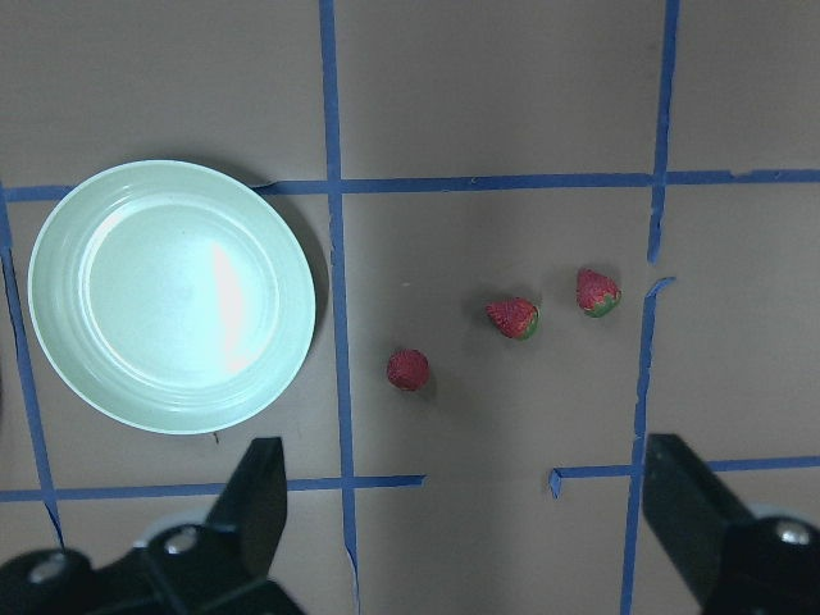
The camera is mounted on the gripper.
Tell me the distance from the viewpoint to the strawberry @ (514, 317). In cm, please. 43.3 centimeters.
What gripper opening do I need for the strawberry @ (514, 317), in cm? 3.3 centimeters.
